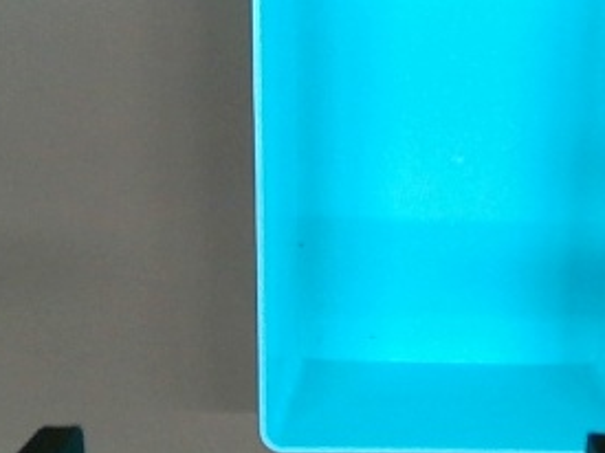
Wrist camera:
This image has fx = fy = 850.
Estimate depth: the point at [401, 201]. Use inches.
22.1 inches.

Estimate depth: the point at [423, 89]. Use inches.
21.2 inches.

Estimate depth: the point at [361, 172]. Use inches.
22.0 inches.

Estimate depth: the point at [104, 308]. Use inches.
24.2 inches.

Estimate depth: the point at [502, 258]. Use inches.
22.2 inches.

